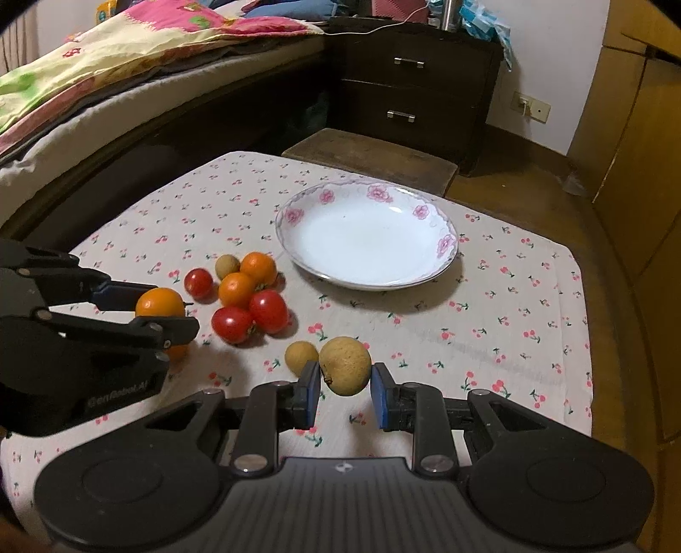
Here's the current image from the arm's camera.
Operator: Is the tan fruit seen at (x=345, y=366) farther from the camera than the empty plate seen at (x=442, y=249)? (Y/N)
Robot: N
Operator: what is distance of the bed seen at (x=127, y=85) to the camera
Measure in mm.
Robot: I'd estimate 325 mm.
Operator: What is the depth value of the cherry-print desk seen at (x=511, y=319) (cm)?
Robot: Roughly 28.0 cm from the viewpoint.
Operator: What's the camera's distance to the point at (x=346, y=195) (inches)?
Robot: The camera is 14.7 in from the point at (x=346, y=195).
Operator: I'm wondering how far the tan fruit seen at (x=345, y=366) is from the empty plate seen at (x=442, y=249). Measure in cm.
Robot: Around 21.3 cm, point to point.
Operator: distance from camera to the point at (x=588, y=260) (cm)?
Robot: Roughly 78.2 cm from the viewpoint.
